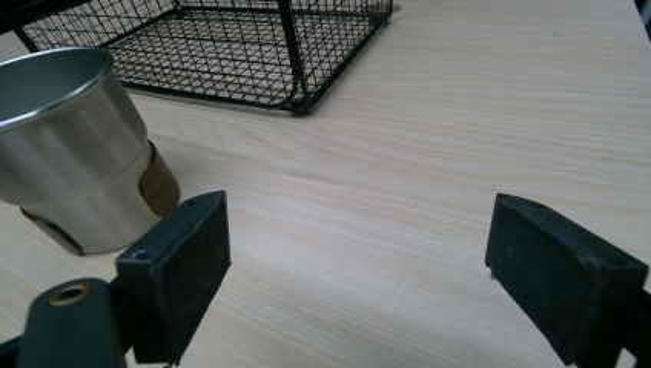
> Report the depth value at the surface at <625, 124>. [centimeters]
20.3 cm
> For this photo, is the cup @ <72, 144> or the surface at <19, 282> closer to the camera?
the cup @ <72, 144>
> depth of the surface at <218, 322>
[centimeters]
14.5 cm
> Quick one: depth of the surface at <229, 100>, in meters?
0.269 m
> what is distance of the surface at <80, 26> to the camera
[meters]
0.490 m
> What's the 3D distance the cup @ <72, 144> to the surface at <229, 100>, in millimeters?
145 mm
